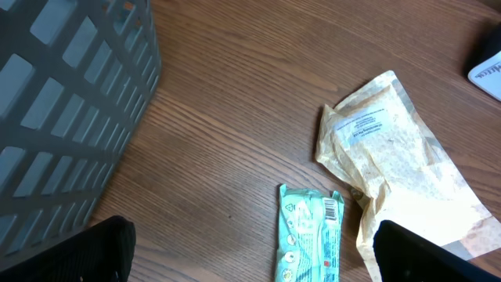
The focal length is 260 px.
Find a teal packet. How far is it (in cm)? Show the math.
Pixel: (310, 216)
Edge pixels: (279, 232), (341, 235)
Size in the image = √((341 - 279)² + (235 - 232)²) = 62 px
Real size ≈ 7.1 cm
Distance from the camera = focal length × real size / size in the image = 260 × 7.1 / 62 = 29.8 cm
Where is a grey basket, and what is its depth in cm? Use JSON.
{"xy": [81, 63], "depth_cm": 14.2}
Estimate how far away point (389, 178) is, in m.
0.280
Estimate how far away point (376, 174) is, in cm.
28.2
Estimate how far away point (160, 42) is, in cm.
33.7
